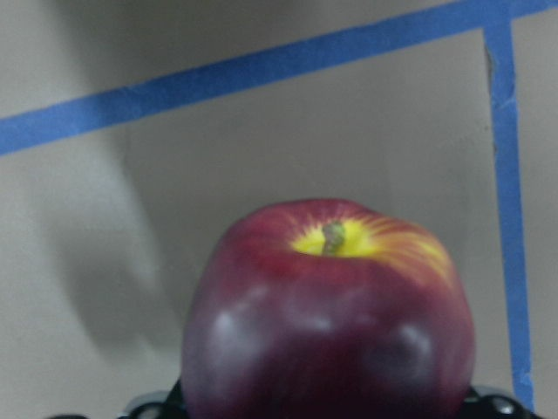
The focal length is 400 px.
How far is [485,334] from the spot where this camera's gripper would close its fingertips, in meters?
0.07

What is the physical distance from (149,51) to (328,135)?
6.0cm

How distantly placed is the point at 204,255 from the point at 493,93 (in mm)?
115

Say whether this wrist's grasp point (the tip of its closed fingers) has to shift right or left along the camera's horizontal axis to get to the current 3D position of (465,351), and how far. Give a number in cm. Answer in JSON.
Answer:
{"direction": "right", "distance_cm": 5.3}

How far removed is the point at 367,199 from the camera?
0.472 ft

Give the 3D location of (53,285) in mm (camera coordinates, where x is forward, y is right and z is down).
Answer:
(133, -75, 24)

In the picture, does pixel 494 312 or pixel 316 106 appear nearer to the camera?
pixel 316 106

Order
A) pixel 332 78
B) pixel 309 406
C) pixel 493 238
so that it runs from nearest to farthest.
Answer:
1. pixel 309 406
2. pixel 332 78
3. pixel 493 238

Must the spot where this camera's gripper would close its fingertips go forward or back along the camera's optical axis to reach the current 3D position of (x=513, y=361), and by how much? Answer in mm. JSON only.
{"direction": "forward", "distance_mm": 19}

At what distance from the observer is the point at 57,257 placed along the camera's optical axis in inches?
5.13

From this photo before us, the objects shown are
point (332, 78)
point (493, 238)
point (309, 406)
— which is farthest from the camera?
point (493, 238)

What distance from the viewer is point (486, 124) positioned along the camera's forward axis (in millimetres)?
144

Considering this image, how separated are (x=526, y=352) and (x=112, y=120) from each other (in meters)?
0.19

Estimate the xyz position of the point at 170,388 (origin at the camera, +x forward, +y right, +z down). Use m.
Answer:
(0.152, -0.042, 0.067)

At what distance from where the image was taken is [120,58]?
0.12 meters

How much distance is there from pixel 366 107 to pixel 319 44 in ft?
0.08

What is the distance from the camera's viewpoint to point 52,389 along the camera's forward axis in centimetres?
14.4

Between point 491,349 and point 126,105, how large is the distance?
173 millimetres

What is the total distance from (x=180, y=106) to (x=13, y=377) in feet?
0.36

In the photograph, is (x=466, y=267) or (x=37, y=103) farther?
(x=466, y=267)

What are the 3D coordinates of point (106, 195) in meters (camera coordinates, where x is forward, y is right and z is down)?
(0.128, -0.055, -0.005)

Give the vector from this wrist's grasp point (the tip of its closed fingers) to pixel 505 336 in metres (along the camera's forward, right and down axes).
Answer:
(0.014, 0.084, -0.003)

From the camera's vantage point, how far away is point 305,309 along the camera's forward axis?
0.11 meters

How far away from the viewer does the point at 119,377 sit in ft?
0.48

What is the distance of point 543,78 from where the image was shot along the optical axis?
0.14 m

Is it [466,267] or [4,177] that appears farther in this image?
[466,267]

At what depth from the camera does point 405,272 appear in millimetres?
124
